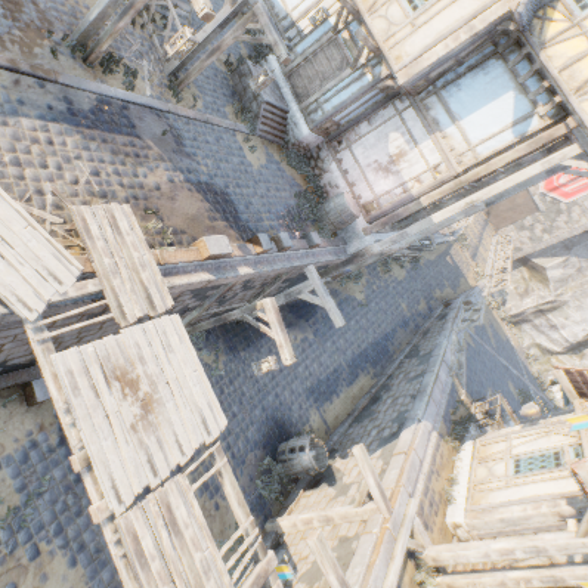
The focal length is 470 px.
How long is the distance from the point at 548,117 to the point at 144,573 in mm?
13468

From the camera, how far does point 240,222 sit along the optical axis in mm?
11159

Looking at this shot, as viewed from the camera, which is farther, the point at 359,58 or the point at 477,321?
the point at 477,321

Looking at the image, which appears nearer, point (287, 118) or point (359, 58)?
point (359, 58)

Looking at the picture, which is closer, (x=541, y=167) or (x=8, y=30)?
(x=8, y=30)

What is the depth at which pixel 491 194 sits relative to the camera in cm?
1359

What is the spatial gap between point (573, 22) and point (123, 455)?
13628mm

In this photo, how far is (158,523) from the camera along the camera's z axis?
20.3ft

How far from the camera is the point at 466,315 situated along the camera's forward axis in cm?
2279

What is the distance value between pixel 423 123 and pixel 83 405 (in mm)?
12390

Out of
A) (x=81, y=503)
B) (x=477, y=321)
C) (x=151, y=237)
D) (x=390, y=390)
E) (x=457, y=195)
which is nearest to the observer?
(x=151, y=237)

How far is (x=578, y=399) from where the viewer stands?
50.7 ft

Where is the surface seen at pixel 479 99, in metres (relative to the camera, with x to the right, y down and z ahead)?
(5.09, -5.50, 13.49)

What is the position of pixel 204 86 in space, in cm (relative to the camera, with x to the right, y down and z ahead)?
(-254, -589, 1253)

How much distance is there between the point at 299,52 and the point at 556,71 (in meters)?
7.28

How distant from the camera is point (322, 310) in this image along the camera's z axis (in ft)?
60.8

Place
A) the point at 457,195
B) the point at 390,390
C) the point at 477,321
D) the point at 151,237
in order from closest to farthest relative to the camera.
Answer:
the point at 151,237
the point at 457,195
the point at 390,390
the point at 477,321

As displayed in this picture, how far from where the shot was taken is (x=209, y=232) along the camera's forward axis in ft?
32.7

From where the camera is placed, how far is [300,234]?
13.6m

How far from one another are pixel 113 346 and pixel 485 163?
464 inches

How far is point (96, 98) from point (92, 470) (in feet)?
22.4

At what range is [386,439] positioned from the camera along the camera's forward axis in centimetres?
1461

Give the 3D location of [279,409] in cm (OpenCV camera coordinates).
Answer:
(-55, 343, 1505)
